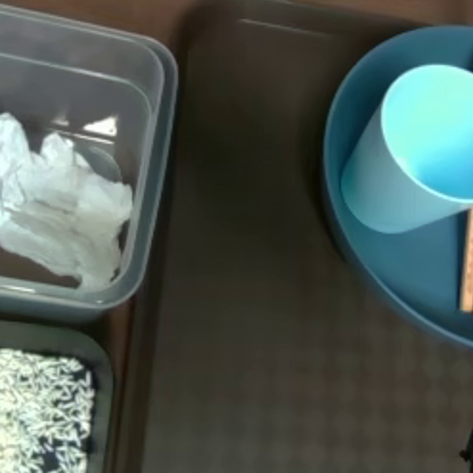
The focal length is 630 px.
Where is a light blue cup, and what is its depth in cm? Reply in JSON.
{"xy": [437, 157], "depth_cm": 36.0}
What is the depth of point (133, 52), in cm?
29.4
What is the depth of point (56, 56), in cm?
30.6
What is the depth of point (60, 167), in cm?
33.2
